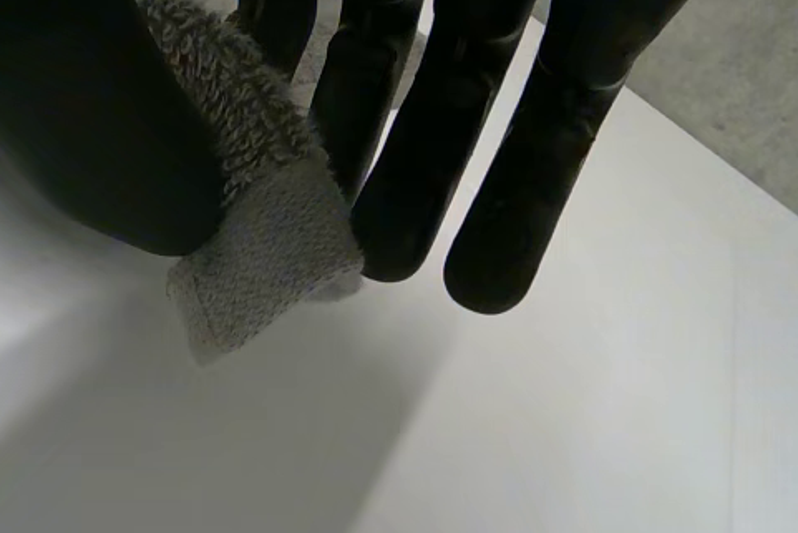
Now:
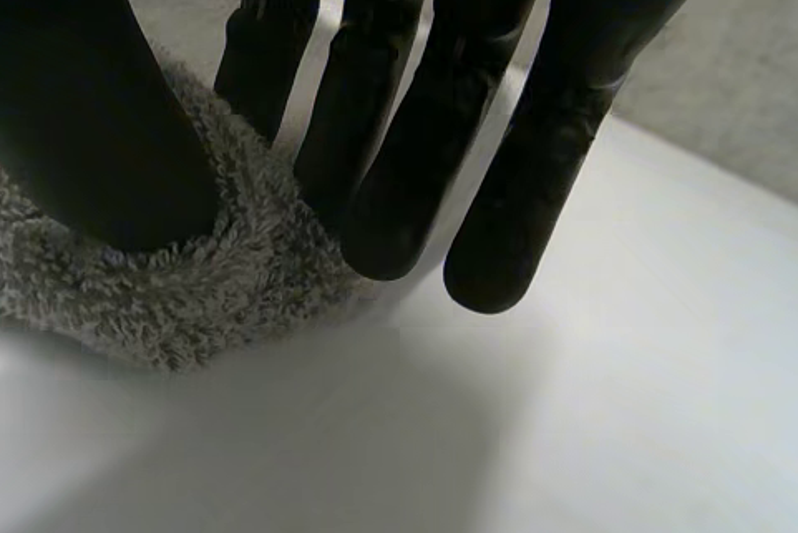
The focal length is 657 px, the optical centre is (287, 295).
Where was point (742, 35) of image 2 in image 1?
out of view
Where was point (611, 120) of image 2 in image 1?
out of view
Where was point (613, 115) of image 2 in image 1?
out of view
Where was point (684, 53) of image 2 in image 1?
out of view
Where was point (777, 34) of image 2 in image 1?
out of view
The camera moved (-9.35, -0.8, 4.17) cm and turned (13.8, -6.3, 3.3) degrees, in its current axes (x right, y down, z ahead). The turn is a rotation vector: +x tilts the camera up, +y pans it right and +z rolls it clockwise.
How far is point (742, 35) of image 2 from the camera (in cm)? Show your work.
Same point in image 1: out of view, so can't triangulate
Depth by eye ≈ 52.4 cm
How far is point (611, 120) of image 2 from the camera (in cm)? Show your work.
Same point in image 1: out of view, so can't triangulate
Depth by eye ≈ 55.6 cm
